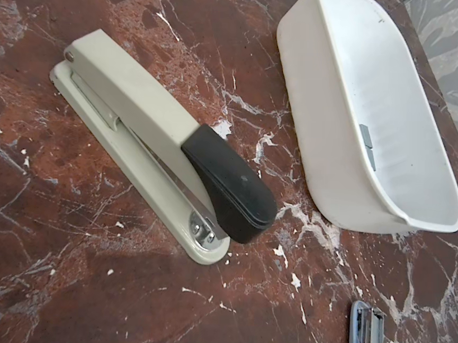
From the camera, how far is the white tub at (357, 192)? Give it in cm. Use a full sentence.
The z-distance from the camera to the white tub at (357, 192) is 27.6 centimeters.
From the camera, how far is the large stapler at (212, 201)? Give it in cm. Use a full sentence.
The z-distance from the camera to the large stapler at (212, 201) is 19.8 centimeters.
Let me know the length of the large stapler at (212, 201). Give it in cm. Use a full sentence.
The maximum extent of the large stapler at (212, 201) is roughly 14.1 centimeters.
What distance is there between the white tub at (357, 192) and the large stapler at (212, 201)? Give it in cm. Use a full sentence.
Measured in 3D, the distance from the white tub at (357, 192) to the large stapler at (212, 201) is 14.2 centimeters.
